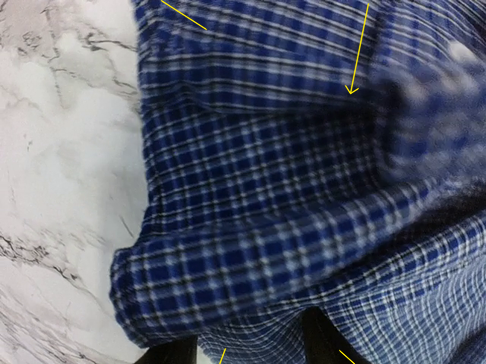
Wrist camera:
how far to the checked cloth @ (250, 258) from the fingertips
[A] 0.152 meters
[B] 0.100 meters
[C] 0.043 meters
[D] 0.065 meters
[C]
